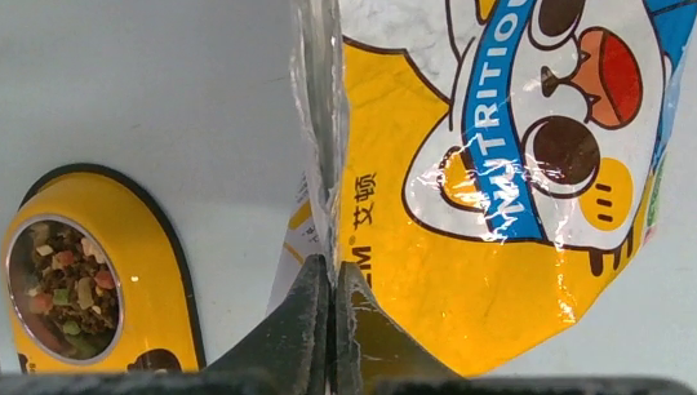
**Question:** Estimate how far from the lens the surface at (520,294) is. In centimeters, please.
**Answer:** 17.2 cm or so.

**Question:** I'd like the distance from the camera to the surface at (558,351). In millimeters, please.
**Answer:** About 382 mm.

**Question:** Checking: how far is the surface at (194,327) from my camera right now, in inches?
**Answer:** The depth is 19.3 in.

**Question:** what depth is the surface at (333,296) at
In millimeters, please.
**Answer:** Looks like 112 mm.

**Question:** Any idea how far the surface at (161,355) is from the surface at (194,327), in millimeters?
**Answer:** Somewhere around 35 mm.

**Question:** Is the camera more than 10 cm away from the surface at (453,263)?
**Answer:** yes

